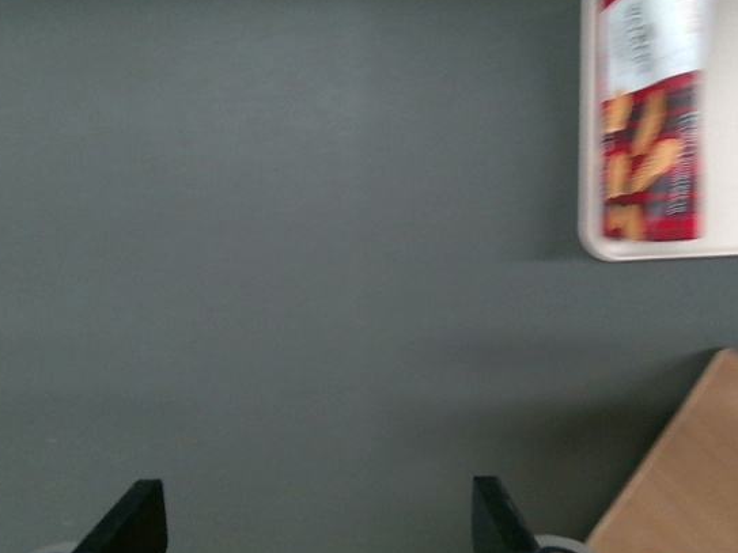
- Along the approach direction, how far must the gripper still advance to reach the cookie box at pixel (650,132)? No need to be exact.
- around 27 cm
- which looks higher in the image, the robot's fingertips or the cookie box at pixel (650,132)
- the cookie box at pixel (650,132)
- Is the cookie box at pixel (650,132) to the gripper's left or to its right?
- right
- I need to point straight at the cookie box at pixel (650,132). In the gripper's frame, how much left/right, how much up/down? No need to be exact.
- right 24 cm / up 15 cm
